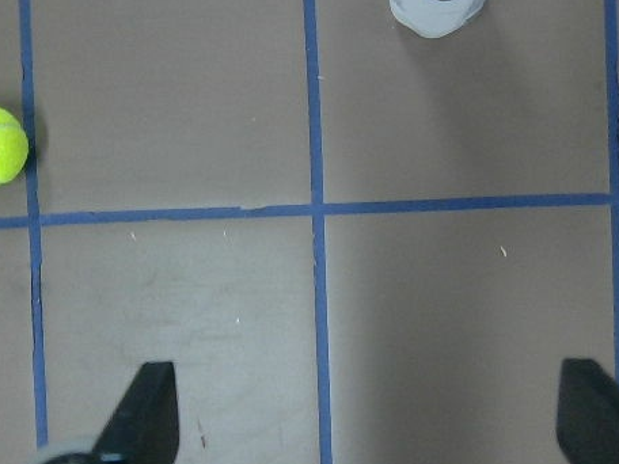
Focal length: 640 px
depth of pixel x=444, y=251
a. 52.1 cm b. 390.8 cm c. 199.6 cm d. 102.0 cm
a

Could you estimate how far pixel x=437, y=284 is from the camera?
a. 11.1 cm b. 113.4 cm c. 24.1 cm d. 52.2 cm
d

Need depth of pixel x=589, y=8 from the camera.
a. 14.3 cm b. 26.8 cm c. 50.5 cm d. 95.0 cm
c

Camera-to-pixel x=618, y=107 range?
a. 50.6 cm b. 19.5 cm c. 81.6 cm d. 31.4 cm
a

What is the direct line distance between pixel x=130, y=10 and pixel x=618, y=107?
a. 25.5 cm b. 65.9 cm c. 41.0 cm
c

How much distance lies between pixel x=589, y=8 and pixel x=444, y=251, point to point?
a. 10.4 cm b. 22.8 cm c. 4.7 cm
b

